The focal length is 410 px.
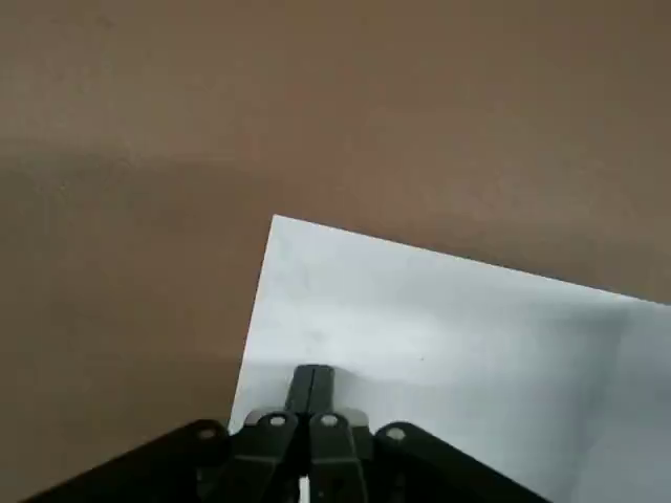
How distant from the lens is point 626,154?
154 millimetres

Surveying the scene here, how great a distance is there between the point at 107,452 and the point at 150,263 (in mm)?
77

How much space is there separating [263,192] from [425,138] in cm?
6.2

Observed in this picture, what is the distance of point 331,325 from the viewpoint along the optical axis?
15.5 centimetres

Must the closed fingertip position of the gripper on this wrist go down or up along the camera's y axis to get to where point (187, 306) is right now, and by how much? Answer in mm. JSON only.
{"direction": "up", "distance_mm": 32}

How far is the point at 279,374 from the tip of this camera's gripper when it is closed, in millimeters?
15

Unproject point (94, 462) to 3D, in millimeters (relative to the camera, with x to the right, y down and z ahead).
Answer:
(-94, 80, 157)

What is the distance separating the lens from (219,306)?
0.498 feet

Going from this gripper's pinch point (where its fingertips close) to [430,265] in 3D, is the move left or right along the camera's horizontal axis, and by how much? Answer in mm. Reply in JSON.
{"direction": "right", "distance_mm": 43}

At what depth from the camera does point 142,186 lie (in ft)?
0.473

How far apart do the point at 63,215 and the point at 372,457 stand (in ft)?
0.433

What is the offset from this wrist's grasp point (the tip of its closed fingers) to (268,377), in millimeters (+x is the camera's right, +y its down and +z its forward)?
(-18, -4, 0)

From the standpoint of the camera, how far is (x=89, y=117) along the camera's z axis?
14.0 centimetres

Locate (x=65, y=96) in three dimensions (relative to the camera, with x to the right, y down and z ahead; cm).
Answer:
(-9.3, -5.5, 13.9)

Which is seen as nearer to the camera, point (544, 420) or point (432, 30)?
point (432, 30)

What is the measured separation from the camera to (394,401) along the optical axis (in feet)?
0.528

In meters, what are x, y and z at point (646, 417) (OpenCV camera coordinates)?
(0.129, 0.067, 0.168)

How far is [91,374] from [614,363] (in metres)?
0.206

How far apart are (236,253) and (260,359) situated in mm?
42

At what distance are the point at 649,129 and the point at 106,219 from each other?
0.671 ft

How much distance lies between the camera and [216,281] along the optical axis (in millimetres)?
150

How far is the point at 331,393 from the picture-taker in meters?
0.129

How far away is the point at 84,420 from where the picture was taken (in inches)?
6.08
